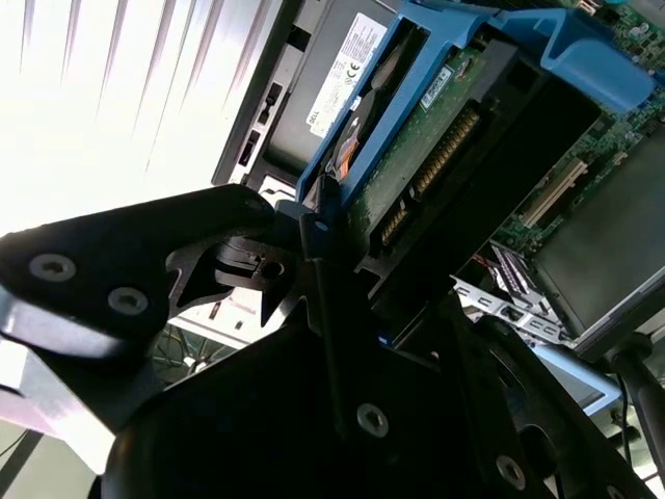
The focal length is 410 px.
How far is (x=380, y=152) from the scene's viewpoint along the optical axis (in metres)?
0.135

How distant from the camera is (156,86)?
0.419 metres

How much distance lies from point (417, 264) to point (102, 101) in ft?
1.457

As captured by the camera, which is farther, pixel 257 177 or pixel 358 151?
pixel 257 177

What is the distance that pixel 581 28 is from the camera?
0.077 metres

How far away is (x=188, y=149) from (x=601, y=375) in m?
0.631

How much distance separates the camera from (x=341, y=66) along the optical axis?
0.831 ft

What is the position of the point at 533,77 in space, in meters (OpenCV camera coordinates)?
(0.043, -0.036, 0.087)

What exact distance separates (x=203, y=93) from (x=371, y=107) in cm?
31.7

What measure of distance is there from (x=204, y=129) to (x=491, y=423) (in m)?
0.431

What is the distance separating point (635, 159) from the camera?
41.1 cm

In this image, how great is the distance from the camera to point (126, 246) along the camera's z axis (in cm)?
8.0

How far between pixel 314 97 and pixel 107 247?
8.36 inches

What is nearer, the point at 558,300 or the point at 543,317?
the point at 543,317

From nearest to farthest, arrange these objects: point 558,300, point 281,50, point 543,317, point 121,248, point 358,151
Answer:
point 121,248, point 358,151, point 281,50, point 543,317, point 558,300

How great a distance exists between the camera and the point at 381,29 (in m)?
0.242

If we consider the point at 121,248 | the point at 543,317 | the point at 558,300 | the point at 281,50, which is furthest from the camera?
the point at 558,300

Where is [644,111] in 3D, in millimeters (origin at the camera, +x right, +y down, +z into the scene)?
(304, -132, 394)

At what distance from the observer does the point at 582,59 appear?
76 millimetres

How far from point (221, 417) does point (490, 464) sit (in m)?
0.047

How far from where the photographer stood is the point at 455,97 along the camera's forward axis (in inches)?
4.16

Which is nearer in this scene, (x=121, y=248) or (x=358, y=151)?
(x=121, y=248)

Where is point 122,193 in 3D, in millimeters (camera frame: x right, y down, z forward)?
(-250, -64, 488)
